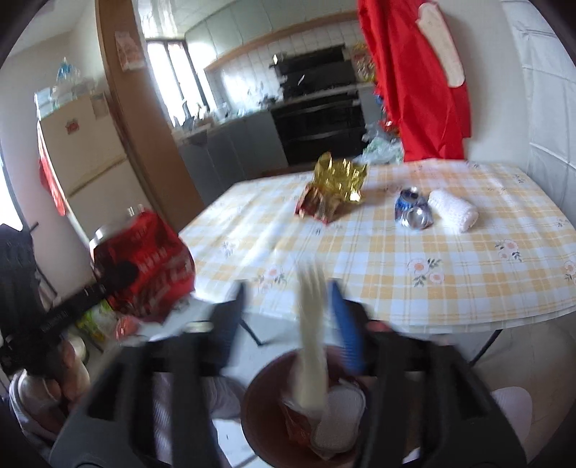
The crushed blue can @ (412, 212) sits 16 in from the camera.
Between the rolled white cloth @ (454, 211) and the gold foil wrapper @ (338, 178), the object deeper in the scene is the gold foil wrapper.
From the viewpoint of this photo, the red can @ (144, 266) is 6 in away.
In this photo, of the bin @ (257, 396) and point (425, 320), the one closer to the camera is point (425, 320).
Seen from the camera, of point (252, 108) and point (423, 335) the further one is point (252, 108).
